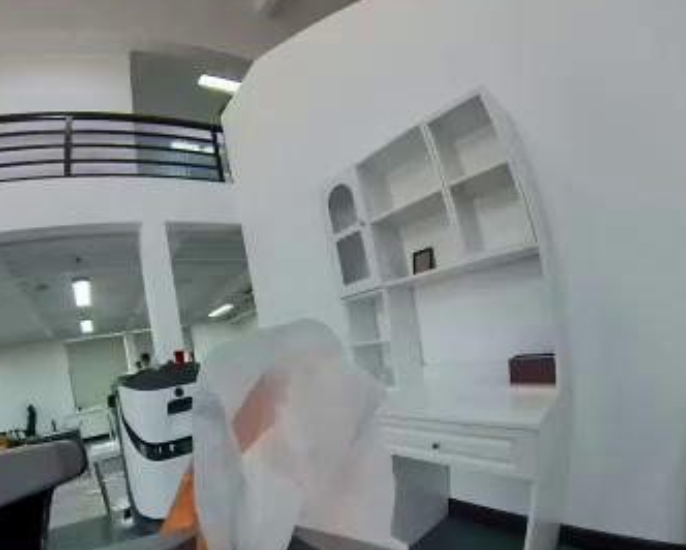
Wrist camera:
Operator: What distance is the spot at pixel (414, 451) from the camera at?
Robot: 1.037 metres, roughly.
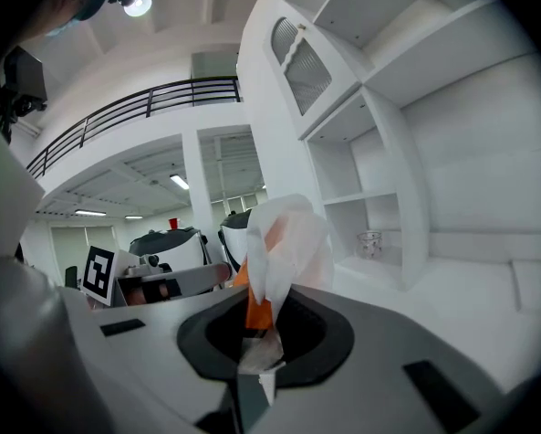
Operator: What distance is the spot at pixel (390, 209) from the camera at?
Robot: 0.444 metres, roughly.
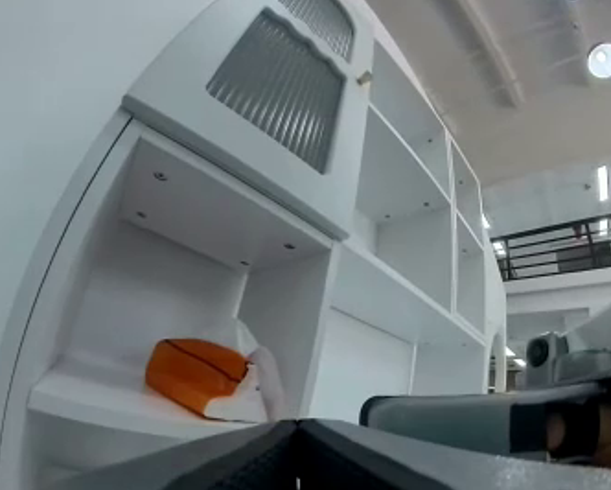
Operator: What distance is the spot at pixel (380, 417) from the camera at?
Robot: 0.100 metres, roughly.
